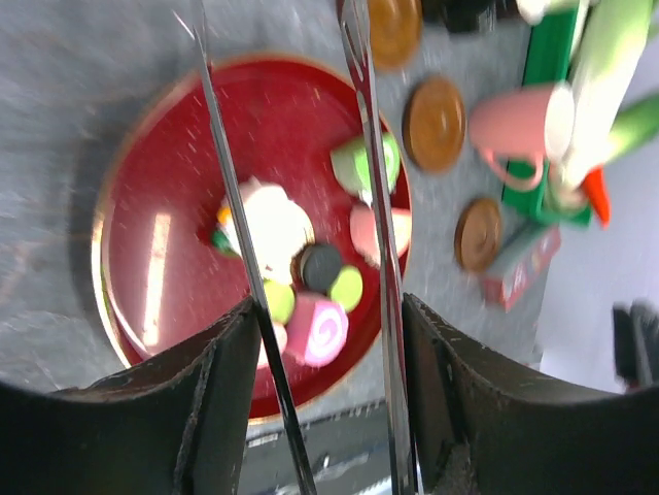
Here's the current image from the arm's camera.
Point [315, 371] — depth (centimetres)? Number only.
40

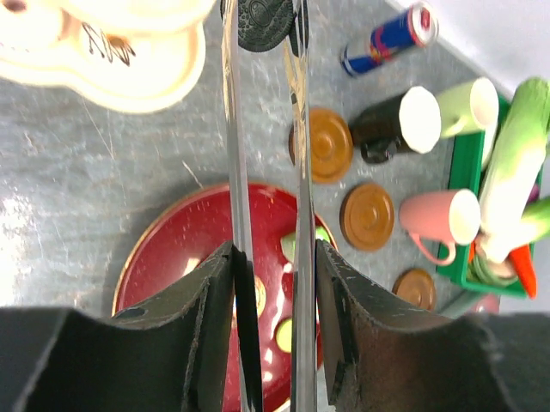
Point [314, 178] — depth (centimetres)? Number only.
48

